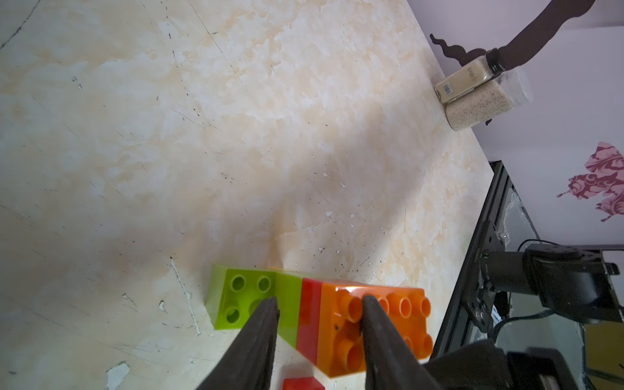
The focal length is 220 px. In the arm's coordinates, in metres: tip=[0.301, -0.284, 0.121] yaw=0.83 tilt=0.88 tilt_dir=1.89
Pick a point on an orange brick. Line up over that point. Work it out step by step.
Orange brick: at (406, 305)
Going straight down, the gripper lands at: (314, 309)
Gap right in the picture ≈ 0.045 m
Gap up in the picture ≈ -0.001 m
Picture right, in the arm's axes = (cos(yaw), sin(yaw)) = (cos(0.83), sin(0.83)) = (0.675, 0.738)
Picture up, in the arm's axes = (-sin(yaw), cos(yaw)) = (-0.738, 0.675)
Move = gap right * picture right + gap up * picture up = 0.045 * (0.675, 0.738) + (-0.001) * (-0.738, 0.675) = (0.031, 0.033) m
New position = tip + move = (0.301, -0.284) + (0.031, 0.033) = (0.332, -0.251) m
Length of the move = sqrt(0.031^2 + 0.033^2) = 0.045 m
Already lined up (within 0.02 m)? 0.045 >= 0.02, so no
